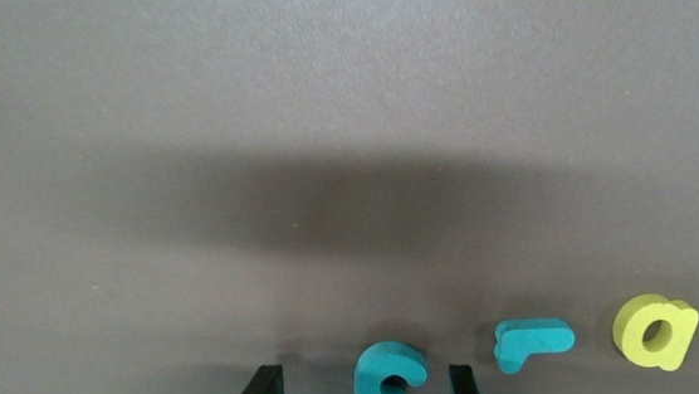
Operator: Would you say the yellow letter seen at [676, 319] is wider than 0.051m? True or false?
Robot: false
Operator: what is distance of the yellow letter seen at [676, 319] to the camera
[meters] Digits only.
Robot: 0.164
